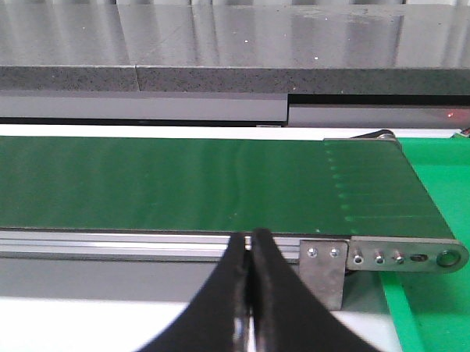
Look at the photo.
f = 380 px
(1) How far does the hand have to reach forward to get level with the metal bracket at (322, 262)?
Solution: 137 mm
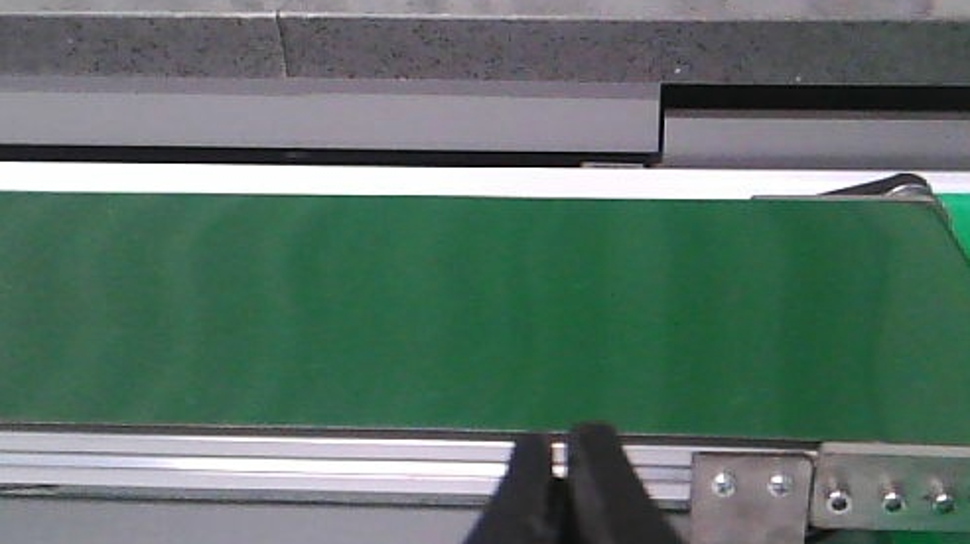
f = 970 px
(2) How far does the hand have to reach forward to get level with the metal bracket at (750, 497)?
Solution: 136 mm
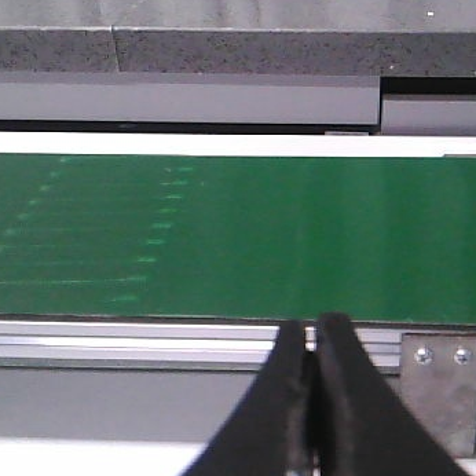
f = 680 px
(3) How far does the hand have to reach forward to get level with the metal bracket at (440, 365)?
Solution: 137 mm
